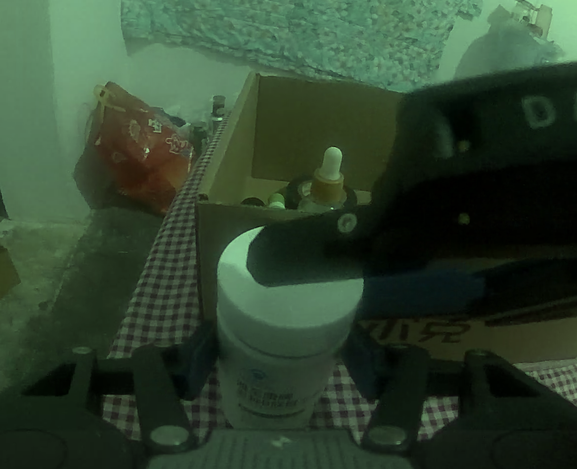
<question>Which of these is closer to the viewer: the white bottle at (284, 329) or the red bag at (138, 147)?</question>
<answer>The white bottle is closer to the camera.</answer>
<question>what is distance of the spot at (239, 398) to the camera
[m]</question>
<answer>Around 0.140 metres.</answer>
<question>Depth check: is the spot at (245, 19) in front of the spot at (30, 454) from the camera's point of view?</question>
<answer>no</answer>
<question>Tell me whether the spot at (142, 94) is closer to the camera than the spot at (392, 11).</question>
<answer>no</answer>
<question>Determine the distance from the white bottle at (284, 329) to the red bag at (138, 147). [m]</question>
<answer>Best guess: 0.941 metres.</answer>
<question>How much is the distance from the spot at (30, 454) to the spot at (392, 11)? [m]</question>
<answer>1.494 metres or so.</answer>
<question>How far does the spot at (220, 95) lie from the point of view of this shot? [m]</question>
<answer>Somewhere near 1.399 metres.</answer>
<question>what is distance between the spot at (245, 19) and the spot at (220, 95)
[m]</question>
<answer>About 0.329 metres.</answer>
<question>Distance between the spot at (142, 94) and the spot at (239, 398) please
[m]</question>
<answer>1.497 metres</answer>
